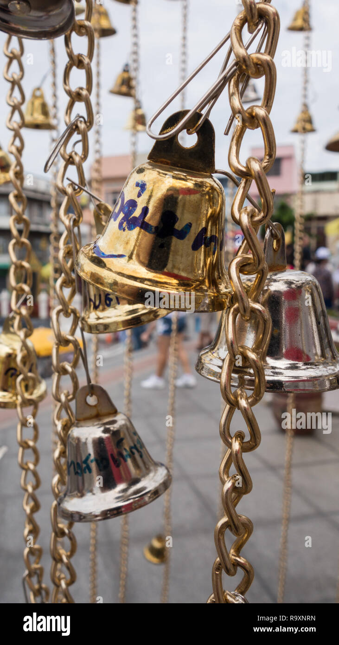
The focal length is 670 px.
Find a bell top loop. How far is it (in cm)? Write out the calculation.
Pixel: (182, 153)
Edges: (155, 142), (214, 149)
Apparent size = sqrt((214 - 155)^2 + (149 - 142)^2) = 59 px
True size: about 1.7 cm
Depth = focal length * true size / apparent size = 670 * 1.7 / 59 = 19.3 cm
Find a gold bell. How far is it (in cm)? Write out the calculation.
Pixel: (167, 230)
Edges: (143, 304), (198, 114)
Apparent size = sqrt((198 - 143)^2 + (304 - 114)^2) = 198 px
True size: about 5.9 cm
Depth = focal length * true size / apparent size = 670 * 5.9 / 198 = 20.0 cm
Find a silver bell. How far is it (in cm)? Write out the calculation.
Pixel: (107, 463)
Edges: (94, 385), (115, 516)
Apparent size = sqrt((115 - 94)^2 + (516 - 385)^2) = 133 px
True size: about 4.8 cm
Depth = focal length * true size / apparent size = 670 * 4.8 / 133 = 24.2 cm
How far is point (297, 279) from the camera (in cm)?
21.0
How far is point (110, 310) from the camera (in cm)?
25.4
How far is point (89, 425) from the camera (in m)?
0.244
